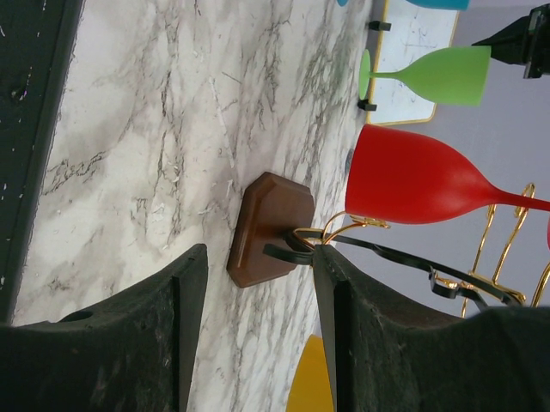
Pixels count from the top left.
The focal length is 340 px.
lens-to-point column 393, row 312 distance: 0.075 m
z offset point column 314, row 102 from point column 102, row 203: 0.273 m
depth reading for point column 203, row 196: 0.299 m
